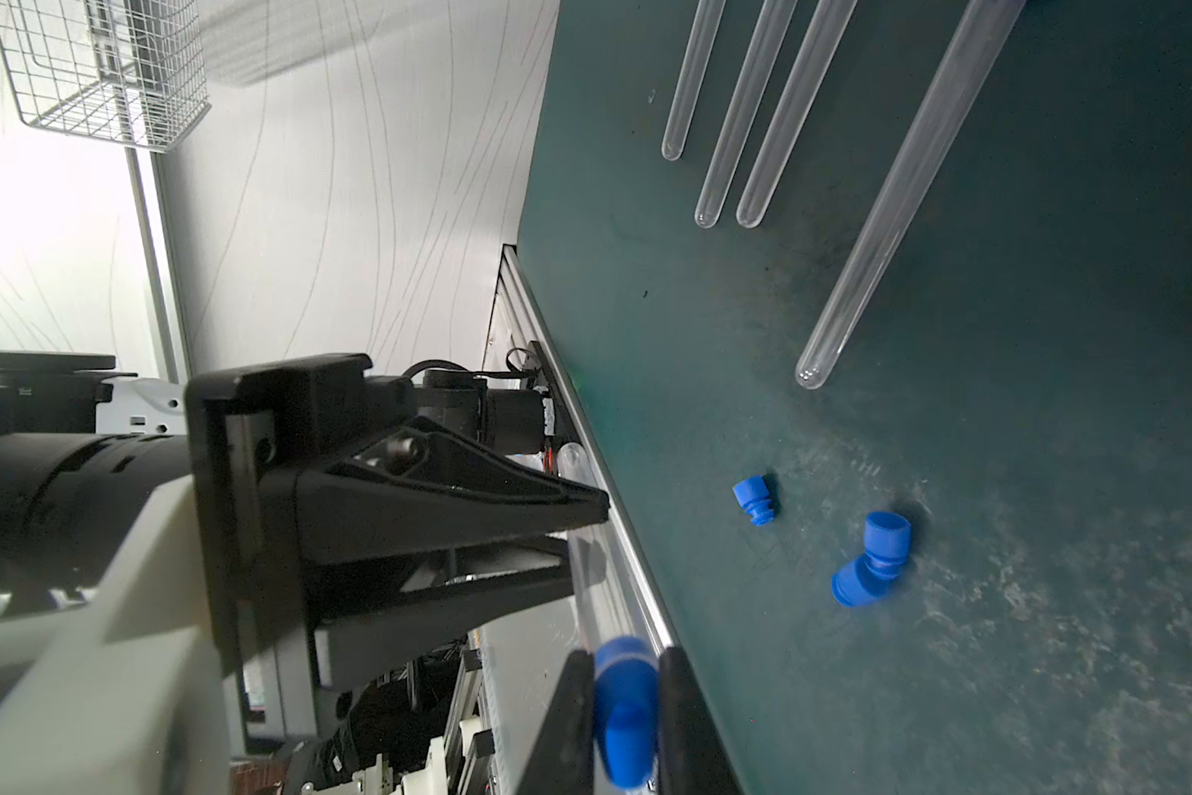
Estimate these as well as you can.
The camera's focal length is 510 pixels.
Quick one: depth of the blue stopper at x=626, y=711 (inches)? 3.1 in.
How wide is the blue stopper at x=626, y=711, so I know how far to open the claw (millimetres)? 10 mm.
